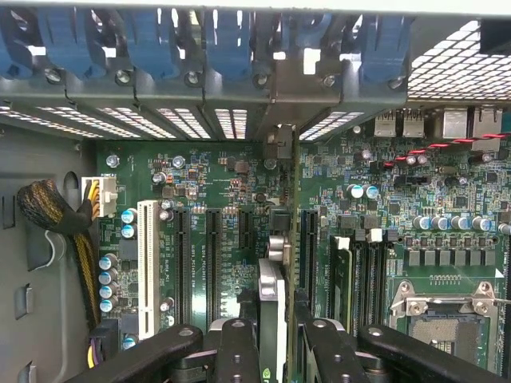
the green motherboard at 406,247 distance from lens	211 mm
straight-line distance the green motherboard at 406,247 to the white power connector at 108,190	196 mm
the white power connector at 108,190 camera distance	188 mm
